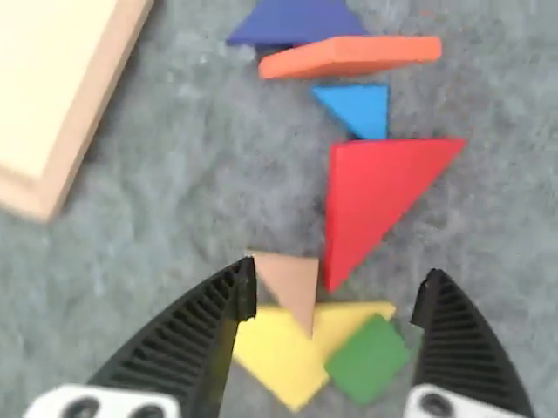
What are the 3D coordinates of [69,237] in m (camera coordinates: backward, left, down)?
(-0.170, 0.088, 0.014)

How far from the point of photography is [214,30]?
16.7 centimetres

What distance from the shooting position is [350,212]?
0.178m

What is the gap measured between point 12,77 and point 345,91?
0.136 meters

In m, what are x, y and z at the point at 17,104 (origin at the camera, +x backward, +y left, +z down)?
(-0.159, 0.103, -0.040)

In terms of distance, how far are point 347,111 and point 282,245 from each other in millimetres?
67

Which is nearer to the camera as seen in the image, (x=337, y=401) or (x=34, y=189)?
(x=34, y=189)

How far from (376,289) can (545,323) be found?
0.095 meters

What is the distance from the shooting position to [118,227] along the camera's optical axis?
17.3 cm

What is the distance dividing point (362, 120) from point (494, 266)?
102 mm

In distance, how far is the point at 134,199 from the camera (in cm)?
17.2

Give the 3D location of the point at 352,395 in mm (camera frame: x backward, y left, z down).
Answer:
(-189, -37, 91)

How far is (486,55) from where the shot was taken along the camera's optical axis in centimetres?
18.4

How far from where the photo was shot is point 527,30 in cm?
18.6

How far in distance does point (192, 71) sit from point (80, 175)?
0.064 meters

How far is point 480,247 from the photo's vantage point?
196mm

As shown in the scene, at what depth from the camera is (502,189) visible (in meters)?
0.194

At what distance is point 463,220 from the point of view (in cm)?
19.3

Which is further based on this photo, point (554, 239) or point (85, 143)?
point (554, 239)

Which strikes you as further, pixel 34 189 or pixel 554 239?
pixel 554 239

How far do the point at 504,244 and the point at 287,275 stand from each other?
4.38 inches
